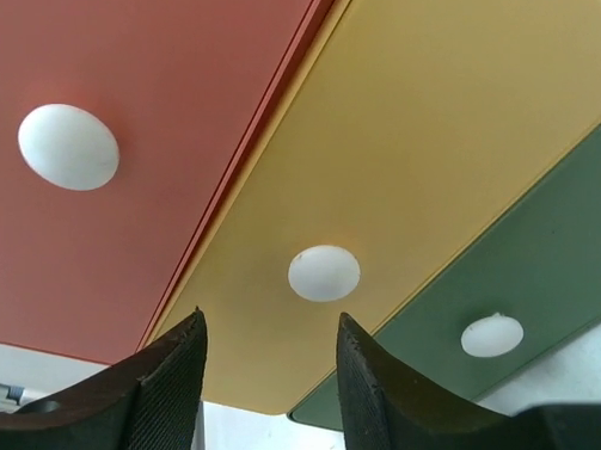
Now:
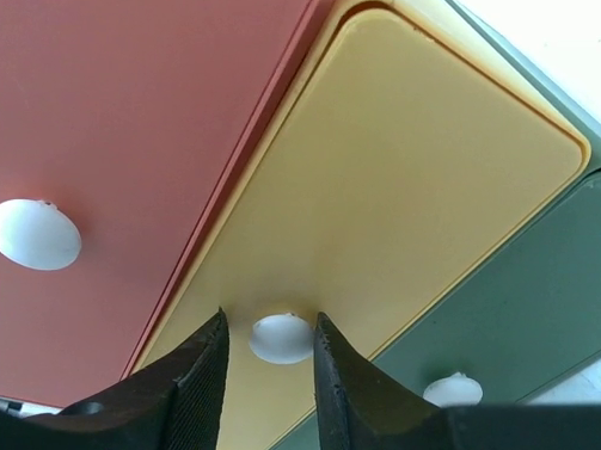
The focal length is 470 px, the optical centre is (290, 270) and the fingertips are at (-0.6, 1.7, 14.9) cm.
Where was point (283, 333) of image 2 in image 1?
[326, 266]
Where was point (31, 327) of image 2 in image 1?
[60, 261]
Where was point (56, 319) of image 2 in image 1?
[87, 251]
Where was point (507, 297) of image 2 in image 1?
[554, 226]
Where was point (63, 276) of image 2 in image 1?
[98, 198]
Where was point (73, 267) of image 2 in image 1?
[109, 187]
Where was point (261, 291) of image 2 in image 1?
[300, 224]
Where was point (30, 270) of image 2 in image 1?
[63, 190]
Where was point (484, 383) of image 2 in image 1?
[526, 322]
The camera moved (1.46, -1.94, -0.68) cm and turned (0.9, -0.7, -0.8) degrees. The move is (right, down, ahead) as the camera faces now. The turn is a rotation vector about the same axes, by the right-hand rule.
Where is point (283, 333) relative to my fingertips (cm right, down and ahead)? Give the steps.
Same point in image 1: (326, 266)
Lens distortion: small
Corrected for the turn = (326, 266) rotated by (-0.9, 0.7, 0.8) degrees = (332, 274)
Shift in y = 274 - 333 = -59 px
Pixels from centre = 274 - 270 = 4 px
Depth = (focal length * move down - pixels from centre * move ahead) / shift = (470 * (-1.94) - 4 * (-0.68)) / (-59) = (-911.8 - (-2.72)) / (-59) = -909.08 / (-59) = 15.4 cm
Right of the camera = (x - centre x) * depth / focal length = (283 - 290) * 15.4 / 470 = -0.2 cm
Down from the camera = (y - centre y) * depth / focal length = (333 - 270) * 15.4 / 470 = 2.1 cm
Offset = (right, down, depth) - fingertips = (-0.2, 2.1, 15.4) - (-0.6, 1.7, 14.9) = (0.4, 0.4, 0.5) cm
Between the fingers? yes
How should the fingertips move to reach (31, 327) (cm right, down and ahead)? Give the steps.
Same point in image 1: (60, 261)
Lens distortion: small
Corrected for the turn = (60, 261) rotated by (-0.9, 0.7, 0.8) degrees = (67, 265)
Shift in y = 265 - 327 = -62 px
Pixels from centre = 265 - 270 = -5 px
Depth = (focal length * move down - pixels from centre * move ahead) / shift = (470 * (-1.94) - (-5) * (-0.68)) / (-62) = (-911.8 - 3.4) / (-62) = -915.2 / (-62) = 14.8 cm
Right of the camera = (x - centre x) * depth / focal length = (31 - 290) * 14.8 / 470 = -8.2 cm
Down from the camera = (y - centre y) * depth / focal length = (327 - 270) * 14.8 / 470 = 1.8 cm
Offset = (right, down, depth) - fingertips = (-8.2, 1.8, 14.8) - (-0.6, 1.7, 14.9) = (-7.6, 0.1, -0.1) cm
Between the fingers? no
